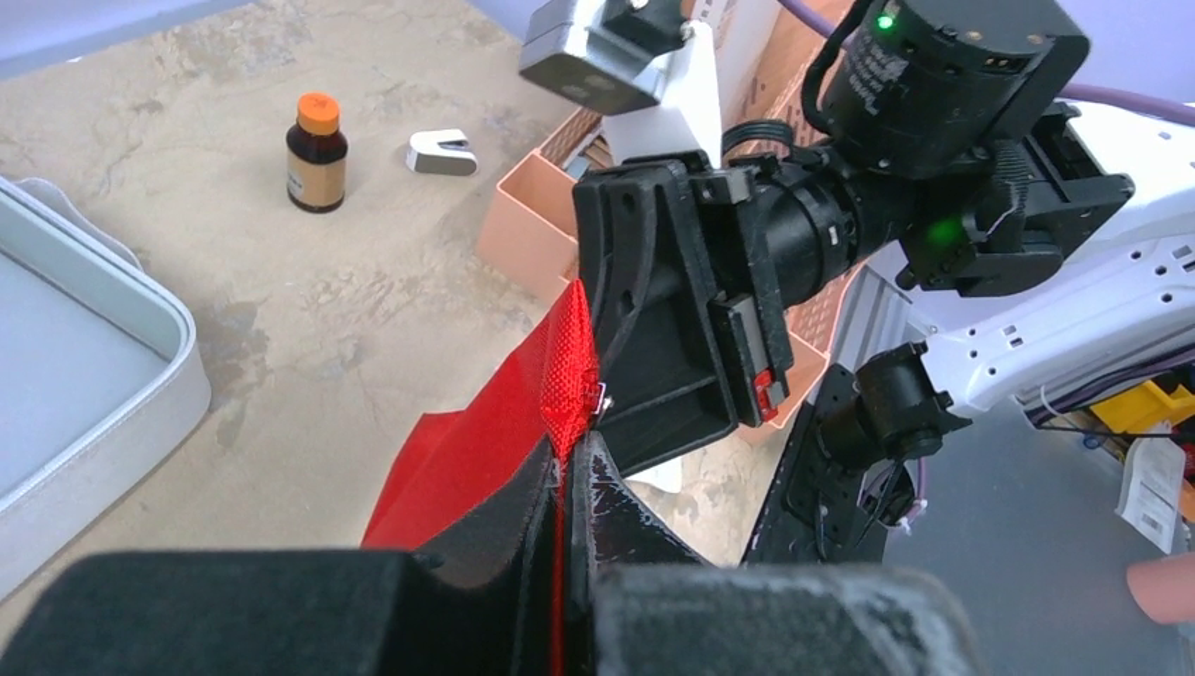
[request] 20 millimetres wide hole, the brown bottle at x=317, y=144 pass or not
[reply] No.
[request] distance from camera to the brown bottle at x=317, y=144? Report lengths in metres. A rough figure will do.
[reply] I'd say 0.47 metres.
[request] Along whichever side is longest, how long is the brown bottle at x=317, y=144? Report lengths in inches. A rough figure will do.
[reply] around 4 inches
